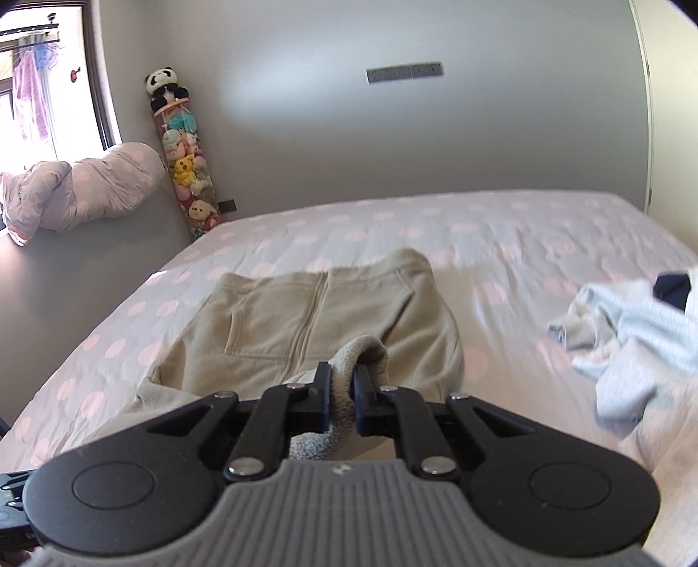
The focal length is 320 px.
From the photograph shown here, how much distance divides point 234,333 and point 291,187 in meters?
1.673

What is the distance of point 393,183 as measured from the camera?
1870 mm

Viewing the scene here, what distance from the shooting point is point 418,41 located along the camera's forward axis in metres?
1.385

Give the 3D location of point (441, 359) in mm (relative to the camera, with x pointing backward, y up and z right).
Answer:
(-439, -87, 138)

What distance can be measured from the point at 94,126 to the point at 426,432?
2.414 meters

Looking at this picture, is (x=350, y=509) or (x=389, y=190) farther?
(x=389, y=190)

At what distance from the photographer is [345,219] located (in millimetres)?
1042

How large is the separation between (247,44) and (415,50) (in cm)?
104.6

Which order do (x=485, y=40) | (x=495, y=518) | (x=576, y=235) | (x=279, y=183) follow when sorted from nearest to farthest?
(x=495, y=518) → (x=576, y=235) → (x=485, y=40) → (x=279, y=183)

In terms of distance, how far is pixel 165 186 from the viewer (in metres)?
1.911

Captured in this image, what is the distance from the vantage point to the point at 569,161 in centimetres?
148.7

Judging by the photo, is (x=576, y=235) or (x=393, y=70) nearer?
(x=576, y=235)

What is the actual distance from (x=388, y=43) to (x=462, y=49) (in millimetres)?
418

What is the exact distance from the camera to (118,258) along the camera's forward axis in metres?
1.580

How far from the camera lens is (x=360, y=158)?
1.838 metres

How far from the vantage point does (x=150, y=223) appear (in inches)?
71.23

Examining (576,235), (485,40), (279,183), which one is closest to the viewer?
(576,235)

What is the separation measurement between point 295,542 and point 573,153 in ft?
7.123

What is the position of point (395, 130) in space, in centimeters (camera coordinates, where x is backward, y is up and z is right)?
(-170.1, 95.7, 30.6)

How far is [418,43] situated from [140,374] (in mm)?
1964

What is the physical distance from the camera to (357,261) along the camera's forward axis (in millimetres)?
769

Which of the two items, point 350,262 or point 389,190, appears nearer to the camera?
point 350,262

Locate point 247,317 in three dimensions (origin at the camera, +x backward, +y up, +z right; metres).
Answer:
(-0.608, -0.040, -0.182)
